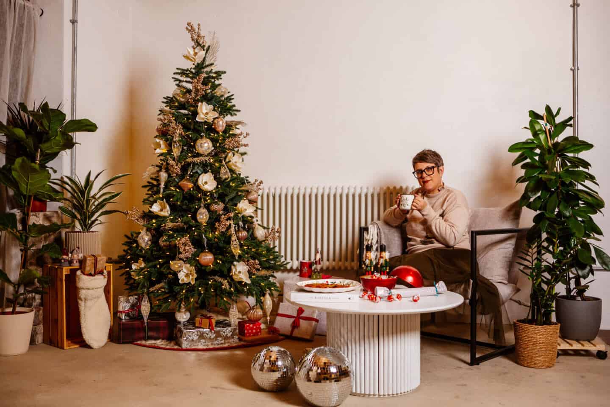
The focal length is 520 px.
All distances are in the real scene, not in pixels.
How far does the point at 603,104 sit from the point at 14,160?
421 cm

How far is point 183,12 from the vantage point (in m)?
4.61

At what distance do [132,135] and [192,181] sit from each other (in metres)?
1.52

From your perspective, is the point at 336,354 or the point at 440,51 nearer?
the point at 336,354

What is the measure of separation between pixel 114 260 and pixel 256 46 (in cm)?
216

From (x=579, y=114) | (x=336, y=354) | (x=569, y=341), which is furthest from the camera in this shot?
(x=579, y=114)

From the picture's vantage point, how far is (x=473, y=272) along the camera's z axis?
2.91 meters

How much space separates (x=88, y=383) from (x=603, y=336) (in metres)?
3.28

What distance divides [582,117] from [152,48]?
3.60 m

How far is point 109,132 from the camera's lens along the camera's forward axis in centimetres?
435

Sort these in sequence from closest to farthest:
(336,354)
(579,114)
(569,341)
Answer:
(336,354) < (569,341) < (579,114)

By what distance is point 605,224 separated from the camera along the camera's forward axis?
3891 mm

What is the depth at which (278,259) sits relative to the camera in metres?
3.76

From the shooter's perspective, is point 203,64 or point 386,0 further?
point 386,0

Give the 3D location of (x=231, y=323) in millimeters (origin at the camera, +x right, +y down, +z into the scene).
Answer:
(-479, 785, 3422)

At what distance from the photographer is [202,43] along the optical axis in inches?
144

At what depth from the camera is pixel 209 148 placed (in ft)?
11.4

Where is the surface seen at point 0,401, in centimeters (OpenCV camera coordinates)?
(-136, 88, 232)

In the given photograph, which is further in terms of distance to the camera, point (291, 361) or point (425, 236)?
point (425, 236)

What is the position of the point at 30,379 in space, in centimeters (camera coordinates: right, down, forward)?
(-139, 89, 263)

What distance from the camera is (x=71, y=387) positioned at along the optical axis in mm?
2533

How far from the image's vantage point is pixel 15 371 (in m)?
2.77

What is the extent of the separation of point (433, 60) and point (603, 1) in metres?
1.28
